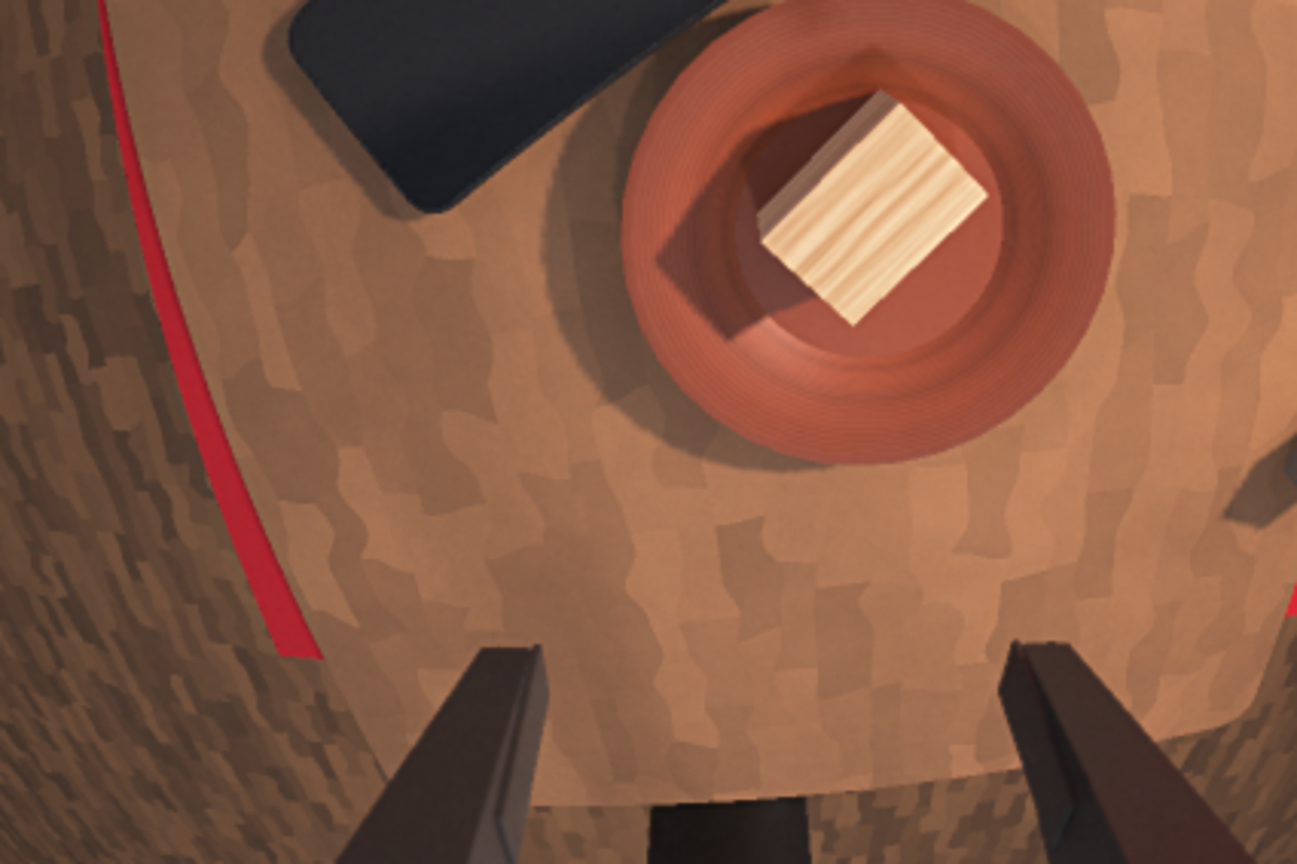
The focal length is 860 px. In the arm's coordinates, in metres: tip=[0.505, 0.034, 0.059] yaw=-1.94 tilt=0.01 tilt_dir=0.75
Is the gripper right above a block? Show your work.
Block: at (868, 206)
Spot straight below the gripper: (753, 315)
Error right in the picture ≈ 0.027 m
Error up in the picture ≈ 0.041 m
Picture right, in the arm's axes = (cos(yaw), sin(yaw)) = (cos(-1.94), sin(-1.94)) = (-0.361, -0.933)
Picture up, in the arm's axes = (-sin(yaw), cos(yaw)) = (0.933, -0.361)
Move = error right × picture right + error up × picture up = 0.027 × (-0.361, -0.933) + 0.041 × (0.933, -0.361) = (0.029, -0.040) m
New position = tip + move = (0.505, 0.034) + (0.029, -0.040) = (0.534, -0.006) m
Distance to move = √(0.029² + (-0.040)²) = 0.049 m
Lined up (within 0.02 m)? 0.049 ≥ 0.02, so no
